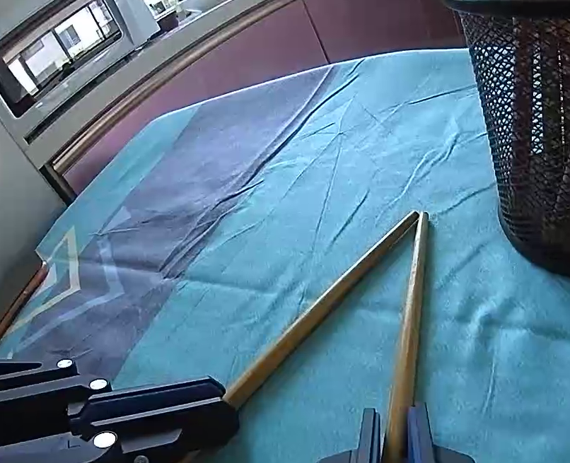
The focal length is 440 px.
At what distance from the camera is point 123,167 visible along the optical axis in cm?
45.1

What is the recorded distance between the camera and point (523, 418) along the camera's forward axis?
0.10 meters

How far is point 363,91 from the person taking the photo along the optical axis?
11.59 inches

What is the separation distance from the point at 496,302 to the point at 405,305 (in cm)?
3.1

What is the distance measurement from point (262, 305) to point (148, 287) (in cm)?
9.1

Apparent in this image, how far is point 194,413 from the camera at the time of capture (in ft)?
0.43

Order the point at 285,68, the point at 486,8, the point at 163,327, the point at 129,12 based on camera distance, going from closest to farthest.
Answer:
1. the point at 486,8
2. the point at 163,327
3. the point at 129,12
4. the point at 285,68

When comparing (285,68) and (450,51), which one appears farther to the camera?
(285,68)

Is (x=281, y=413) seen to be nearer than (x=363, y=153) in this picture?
Yes

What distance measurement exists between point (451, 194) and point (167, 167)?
264 mm

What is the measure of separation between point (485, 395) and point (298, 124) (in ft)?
0.77

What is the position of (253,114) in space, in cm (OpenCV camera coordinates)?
(-3.0, -9.9, 36.0)

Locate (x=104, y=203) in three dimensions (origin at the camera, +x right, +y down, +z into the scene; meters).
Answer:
(-0.177, -0.033, 0.398)

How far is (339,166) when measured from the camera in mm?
237

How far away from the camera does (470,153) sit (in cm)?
19.7

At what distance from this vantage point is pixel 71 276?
0.32 metres

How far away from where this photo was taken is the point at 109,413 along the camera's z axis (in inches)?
5.28
